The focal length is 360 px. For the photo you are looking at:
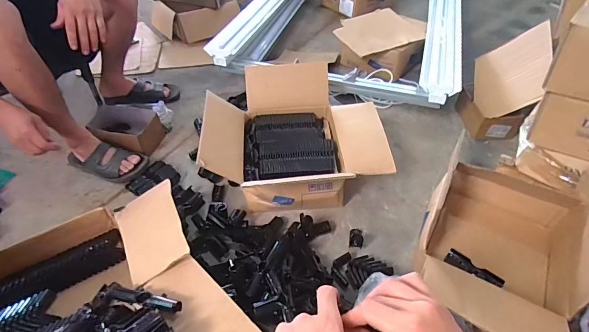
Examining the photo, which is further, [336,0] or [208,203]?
[336,0]

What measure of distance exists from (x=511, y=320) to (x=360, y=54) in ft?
3.344

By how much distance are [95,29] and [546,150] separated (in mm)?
1143

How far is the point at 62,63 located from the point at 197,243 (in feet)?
2.522

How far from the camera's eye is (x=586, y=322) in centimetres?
71.6

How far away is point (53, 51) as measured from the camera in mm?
1131

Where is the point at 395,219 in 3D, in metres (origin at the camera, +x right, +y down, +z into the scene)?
(0.281, 0.148, 0.995)

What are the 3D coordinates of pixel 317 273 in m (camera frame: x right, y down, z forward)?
(0.051, 0.242, 0.806)

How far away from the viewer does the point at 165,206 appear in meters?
0.818

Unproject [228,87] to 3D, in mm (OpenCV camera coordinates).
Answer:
(-278, -333, 1512)

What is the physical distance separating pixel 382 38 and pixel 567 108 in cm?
83.5

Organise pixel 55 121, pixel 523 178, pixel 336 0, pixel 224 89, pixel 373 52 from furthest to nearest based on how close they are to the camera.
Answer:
pixel 336 0, pixel 224 89, pixel 373 52, pixel 55 121, pixel 523 178

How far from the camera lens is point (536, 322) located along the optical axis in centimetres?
63.0

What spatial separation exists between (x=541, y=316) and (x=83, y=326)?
82.6 cm

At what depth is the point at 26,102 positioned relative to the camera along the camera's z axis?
35.71 inches

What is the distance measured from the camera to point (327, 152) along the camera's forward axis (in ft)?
3.366

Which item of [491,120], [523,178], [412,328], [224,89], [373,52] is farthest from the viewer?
[224,89]

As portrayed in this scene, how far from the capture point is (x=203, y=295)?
26.92 inches

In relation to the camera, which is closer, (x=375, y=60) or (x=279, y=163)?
(x=279, y=163)

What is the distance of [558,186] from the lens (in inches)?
32.73

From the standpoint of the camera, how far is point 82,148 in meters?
1.076

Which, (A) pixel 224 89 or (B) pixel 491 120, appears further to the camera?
(A) pixel 224 89

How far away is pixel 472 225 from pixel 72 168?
48.21 inches
